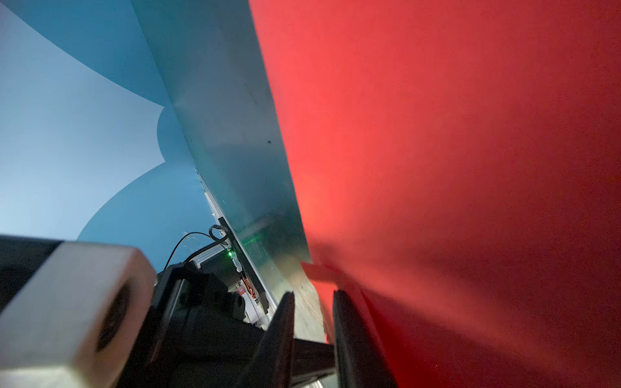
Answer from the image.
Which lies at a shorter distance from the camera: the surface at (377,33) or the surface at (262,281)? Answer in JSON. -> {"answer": "surface at (377,33)"}
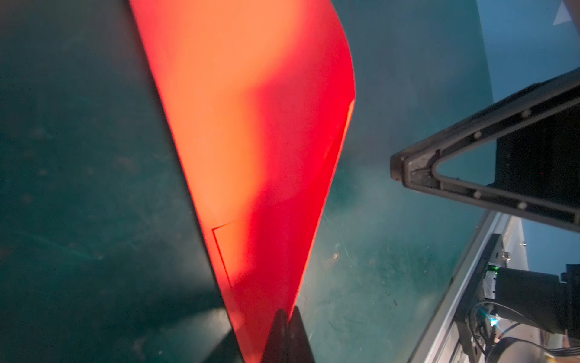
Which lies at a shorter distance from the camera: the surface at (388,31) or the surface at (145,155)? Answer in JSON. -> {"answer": "surface at (145,155)"}
